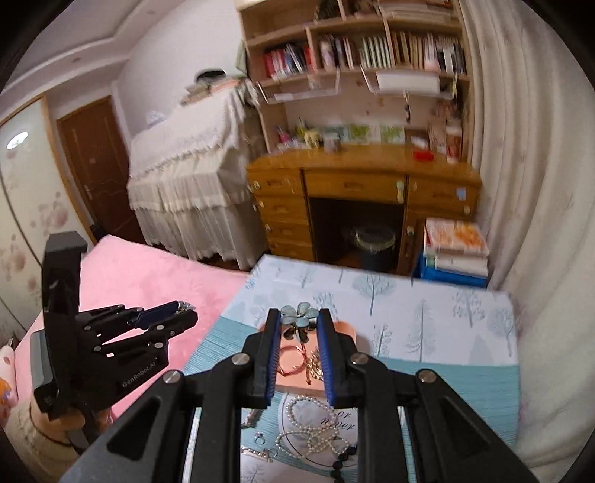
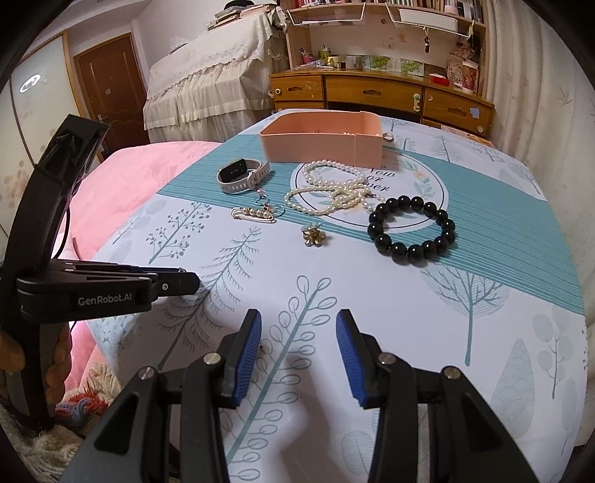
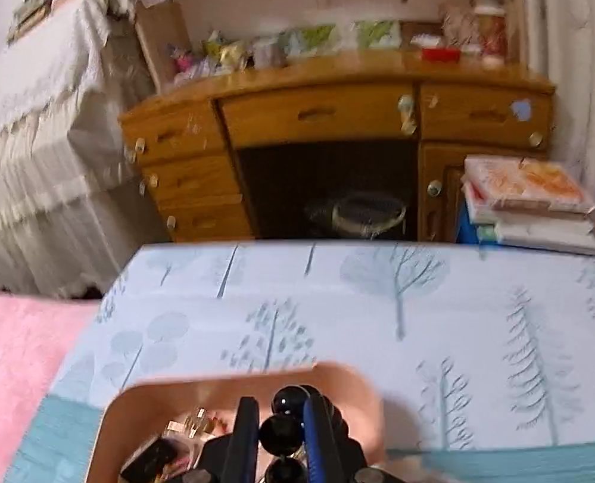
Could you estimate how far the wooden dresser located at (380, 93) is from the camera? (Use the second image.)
81.5 cm
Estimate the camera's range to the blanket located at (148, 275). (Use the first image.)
87.6 cm
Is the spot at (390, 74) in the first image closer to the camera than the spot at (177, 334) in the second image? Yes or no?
no
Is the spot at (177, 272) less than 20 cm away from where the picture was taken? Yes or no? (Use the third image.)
no
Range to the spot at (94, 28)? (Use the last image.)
91.5 cm
